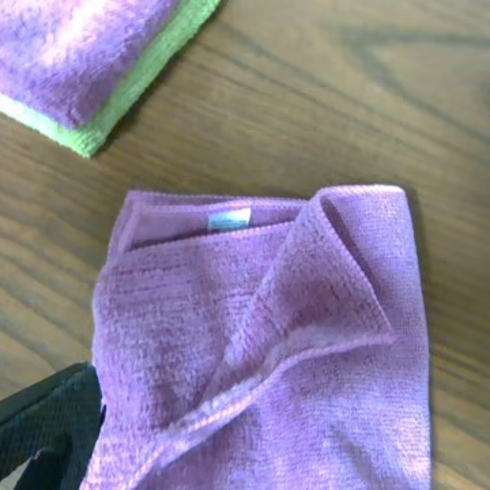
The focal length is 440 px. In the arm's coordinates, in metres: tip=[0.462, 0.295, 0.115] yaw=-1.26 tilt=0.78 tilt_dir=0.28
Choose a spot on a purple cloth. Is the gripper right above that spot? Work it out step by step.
Purple cloth: pixel (259, 345)
Going straight down, the gripper lands at: (305, 405)
Gap right in the image ≈ -0.021 m
Gap up in the image ≈ 0.025 m
Image right, in the arm's axes = (cos(yaw), sin(yaw)) = (cos(-1.26), sin(-1.26)) = (0.306, -0.952)
Image up, in the arm's axes = (-sin(yaw), cos(yaw)) = (0.952, 0.306)
Move = gap right × image right + gap up × image up = -0.021 × (0.306, -0.952) + 0.025 × (0.952, 0.306) = (0.017, 0.028) m
New position = tip + move = (0.462, 0.295) + (0.017, 0.028) = (0.479, 0.323) m
Distance to move = √(0.017² + 0.028²) = 0.033 m
Lined up (within 0.02 m)? 0.033 ≥ 0.02, so no
